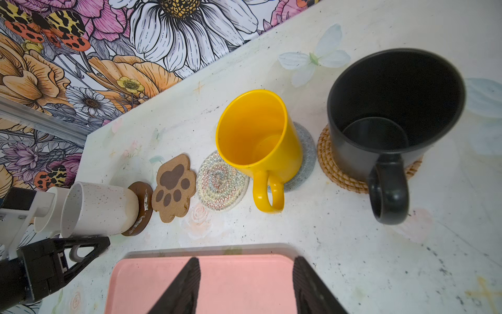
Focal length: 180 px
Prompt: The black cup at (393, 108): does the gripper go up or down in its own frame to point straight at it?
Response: Up

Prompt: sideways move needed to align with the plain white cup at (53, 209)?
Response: Left: 349 millimeters

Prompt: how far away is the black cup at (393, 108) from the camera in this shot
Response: 182 millimeters

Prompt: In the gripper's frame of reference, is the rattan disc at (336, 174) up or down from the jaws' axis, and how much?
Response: Down: 21 millimeters

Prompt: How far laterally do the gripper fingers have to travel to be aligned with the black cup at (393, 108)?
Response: Right: 155 millimeters

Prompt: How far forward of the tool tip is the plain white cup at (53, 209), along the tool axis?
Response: 196 millimeters

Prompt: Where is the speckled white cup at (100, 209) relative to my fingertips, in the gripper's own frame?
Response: Left: 240 millimeters / down: 105 millimeters / forward: 173 millimeters

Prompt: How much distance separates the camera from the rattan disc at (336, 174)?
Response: 221 millimeters

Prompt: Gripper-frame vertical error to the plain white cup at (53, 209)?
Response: Down: 122 millimeters

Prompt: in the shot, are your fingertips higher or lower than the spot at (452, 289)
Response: Higher

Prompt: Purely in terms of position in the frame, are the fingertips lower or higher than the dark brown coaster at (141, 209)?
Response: Lower

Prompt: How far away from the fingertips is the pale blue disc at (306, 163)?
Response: 177 millimeters

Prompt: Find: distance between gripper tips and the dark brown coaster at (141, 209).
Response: 345 millimeters

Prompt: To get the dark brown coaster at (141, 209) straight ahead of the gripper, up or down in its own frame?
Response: Down

